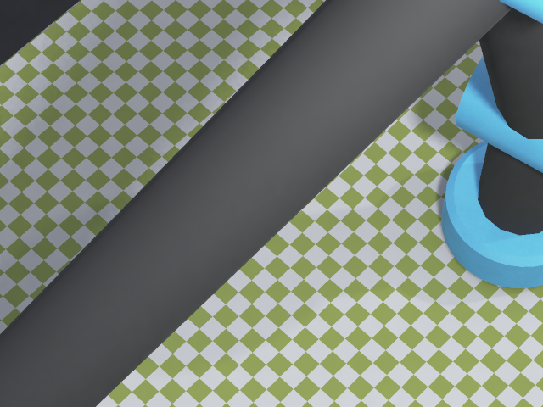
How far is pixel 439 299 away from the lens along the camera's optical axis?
0.955m

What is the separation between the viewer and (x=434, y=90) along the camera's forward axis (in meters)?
1.017

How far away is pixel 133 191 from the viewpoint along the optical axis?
0.986m

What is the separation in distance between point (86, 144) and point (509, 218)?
248mm

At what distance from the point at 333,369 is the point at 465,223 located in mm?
105

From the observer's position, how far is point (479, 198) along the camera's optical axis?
3.082 feet

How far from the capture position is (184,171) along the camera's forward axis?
63.9 centimetres

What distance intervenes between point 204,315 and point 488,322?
15.4cm

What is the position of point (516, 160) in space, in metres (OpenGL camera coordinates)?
(0.122, 0.021, -0.870)

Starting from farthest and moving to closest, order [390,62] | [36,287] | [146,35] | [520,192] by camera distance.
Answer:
[146,35] → [36,287] → [520,192] → [390,62]

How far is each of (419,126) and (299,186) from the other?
387mm

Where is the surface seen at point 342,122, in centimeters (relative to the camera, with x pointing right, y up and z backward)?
(2.5, 2.8, -61.0)

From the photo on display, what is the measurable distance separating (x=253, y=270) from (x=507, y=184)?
0.155 m

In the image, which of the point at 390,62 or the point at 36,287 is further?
the point at 36,287

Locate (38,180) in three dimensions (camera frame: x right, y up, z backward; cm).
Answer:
(-13.2, 1.3, -99.0)

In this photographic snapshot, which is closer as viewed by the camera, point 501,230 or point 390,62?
point 390,62

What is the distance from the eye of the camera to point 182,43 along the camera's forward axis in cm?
103.2

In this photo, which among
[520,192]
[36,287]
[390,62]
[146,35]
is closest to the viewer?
[390,62]

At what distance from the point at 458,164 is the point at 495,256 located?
0.191 ft

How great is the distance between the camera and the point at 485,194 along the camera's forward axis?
92.6 cm

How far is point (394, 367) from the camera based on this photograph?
0.937 metres

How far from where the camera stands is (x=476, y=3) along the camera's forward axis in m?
0.584
